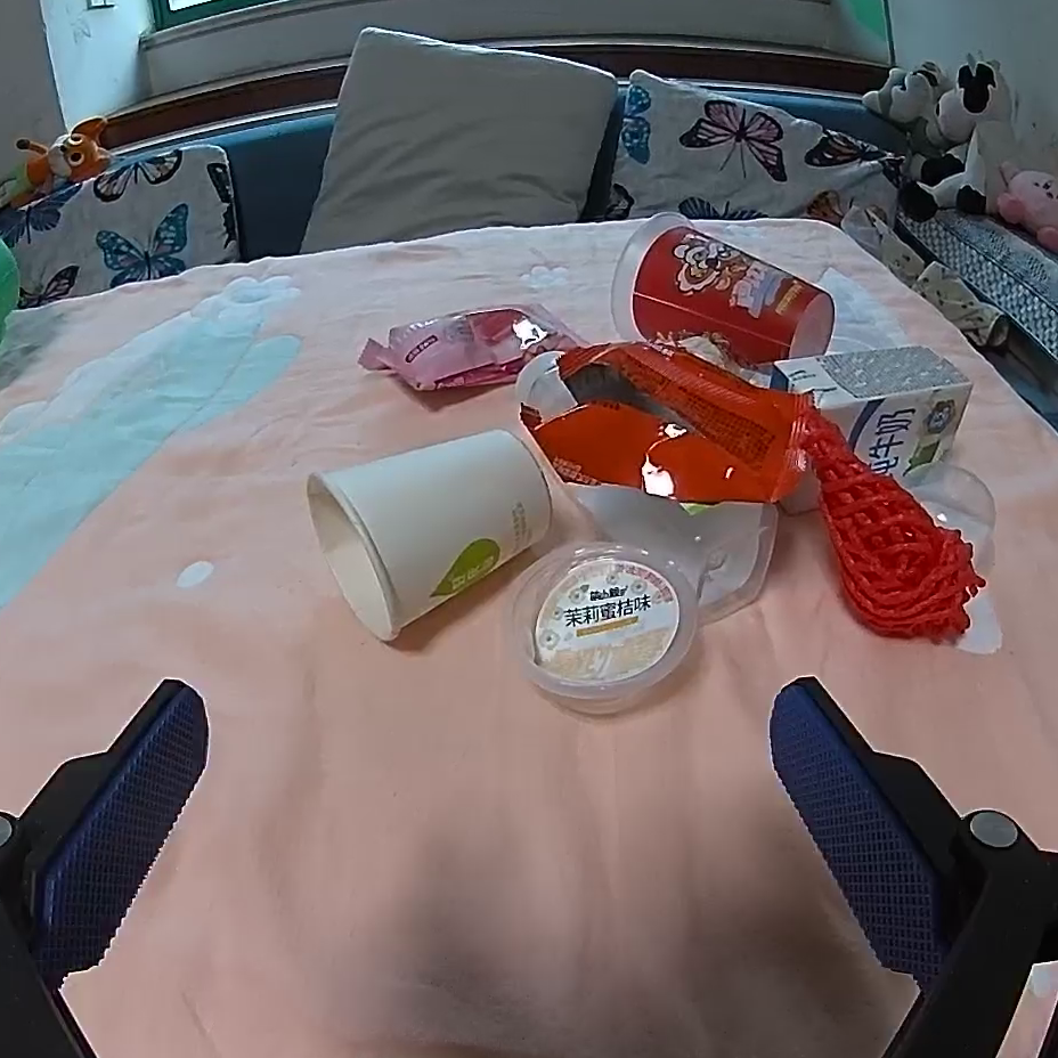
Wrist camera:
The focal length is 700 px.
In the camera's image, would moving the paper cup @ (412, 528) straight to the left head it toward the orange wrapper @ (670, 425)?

no

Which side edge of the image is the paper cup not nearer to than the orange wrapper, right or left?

right

